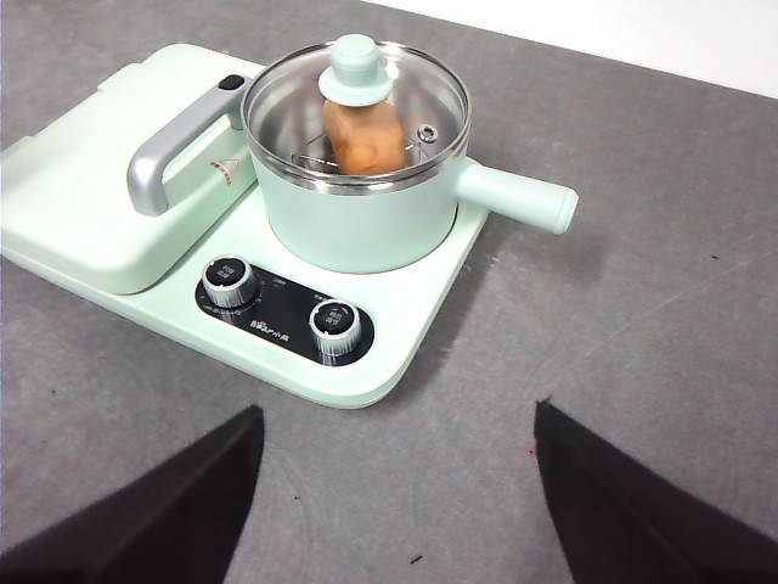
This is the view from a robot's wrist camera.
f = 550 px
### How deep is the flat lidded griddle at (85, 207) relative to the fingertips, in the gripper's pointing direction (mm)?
Approximately 282 mm.

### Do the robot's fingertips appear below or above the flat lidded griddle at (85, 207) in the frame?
Below.

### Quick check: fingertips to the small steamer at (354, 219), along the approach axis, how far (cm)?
Approximately 24.6 cm.

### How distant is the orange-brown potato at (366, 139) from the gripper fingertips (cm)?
Approximately 28.2 cm.

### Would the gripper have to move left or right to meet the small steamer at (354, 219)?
Left.

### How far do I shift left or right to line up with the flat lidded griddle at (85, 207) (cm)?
22.3 cm to the left.

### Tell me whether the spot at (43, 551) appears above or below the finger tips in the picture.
Below.

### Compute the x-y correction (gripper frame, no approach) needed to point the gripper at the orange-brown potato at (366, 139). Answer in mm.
22 mm to the left, 33 mm up.

